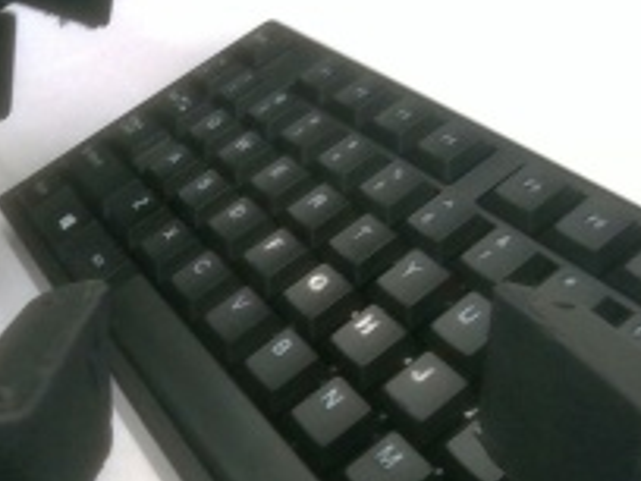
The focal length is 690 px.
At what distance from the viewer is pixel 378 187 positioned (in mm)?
194

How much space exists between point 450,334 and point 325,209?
0.174 ft

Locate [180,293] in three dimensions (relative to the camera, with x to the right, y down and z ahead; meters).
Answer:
(-0.038, 0.015, 0.183)

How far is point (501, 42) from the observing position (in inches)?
10.62

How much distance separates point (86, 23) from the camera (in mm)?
197

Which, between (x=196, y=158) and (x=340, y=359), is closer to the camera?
(x=340, y=359)

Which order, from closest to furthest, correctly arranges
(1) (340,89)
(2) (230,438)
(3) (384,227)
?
(2) (230,438)
(3) (384,227)
(1) (340,89)

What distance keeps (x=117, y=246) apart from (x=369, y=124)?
0.09 m

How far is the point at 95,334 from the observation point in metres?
0.09

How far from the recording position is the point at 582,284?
0.16 metres

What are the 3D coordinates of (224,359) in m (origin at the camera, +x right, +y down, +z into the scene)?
(-0.025, 0.031, 0.172)

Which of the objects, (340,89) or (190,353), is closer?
(190,353)

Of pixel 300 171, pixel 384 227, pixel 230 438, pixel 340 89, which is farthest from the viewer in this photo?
pixel 340 89

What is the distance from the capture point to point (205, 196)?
206mm

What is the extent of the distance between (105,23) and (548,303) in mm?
156

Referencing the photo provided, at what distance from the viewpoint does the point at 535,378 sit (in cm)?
8.8

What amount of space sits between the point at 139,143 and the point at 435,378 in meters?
0.13

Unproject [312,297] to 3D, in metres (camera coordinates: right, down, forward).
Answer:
(-0.002, 0.014, 0.173)

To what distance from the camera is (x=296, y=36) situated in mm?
260

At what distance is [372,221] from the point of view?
0.19 m

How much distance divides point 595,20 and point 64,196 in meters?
0.20

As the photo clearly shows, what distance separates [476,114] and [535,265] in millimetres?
89

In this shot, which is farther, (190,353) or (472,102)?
(472,102)
